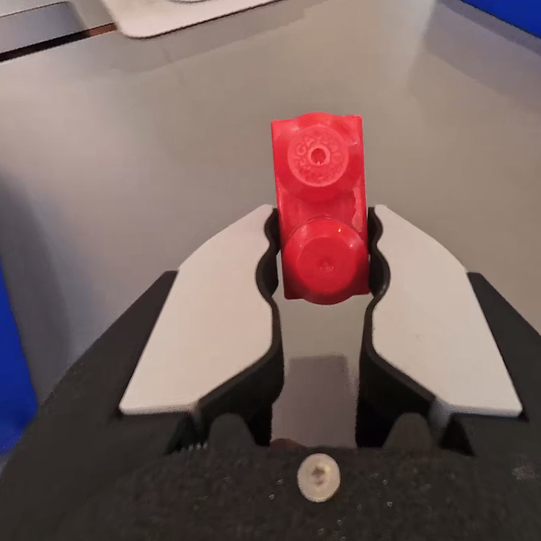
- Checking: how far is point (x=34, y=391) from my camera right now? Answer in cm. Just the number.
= 22.3
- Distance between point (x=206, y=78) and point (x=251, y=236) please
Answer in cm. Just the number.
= 31.7
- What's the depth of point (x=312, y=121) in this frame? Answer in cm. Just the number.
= 9.8
